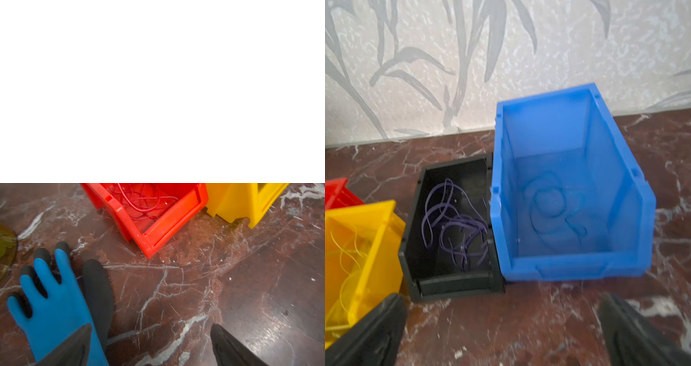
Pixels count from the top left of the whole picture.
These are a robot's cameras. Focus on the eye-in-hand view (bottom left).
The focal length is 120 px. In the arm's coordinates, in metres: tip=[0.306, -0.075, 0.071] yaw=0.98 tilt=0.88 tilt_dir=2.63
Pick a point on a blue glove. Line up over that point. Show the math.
Blue glove: pixel (55, 304)
Going straight down, the gripper lands at: (155, 325)
Error right in the image ~ -0.119 m
Error up in the image ~ 0.024 m
Image right, in the arm's axes = (cos(yaw), sin(yaw)) = (cos(0.98), sin(0.98)) = (0.557, 0.830)
Image up, in the arm's axes = (-sin(yaw), cos(yaw)) = (-0.830, 0.557)
Move = error right * image right + error up * image up = -0.119 * (0.557, 0.830) + 0.024 * (-0.830, 0.557) = (-0.086, -0.085) m
Target = tip + move = (0.306, -0.075) + (-0.086, -0.085) = (0.220, -0.160) m
Distance to move = sqrt((-0.086)**2 + (-0.085)**2) = 0.121 m
Lined up to begin with (within 0.02 m)? 0.121 >= 0.02, so no
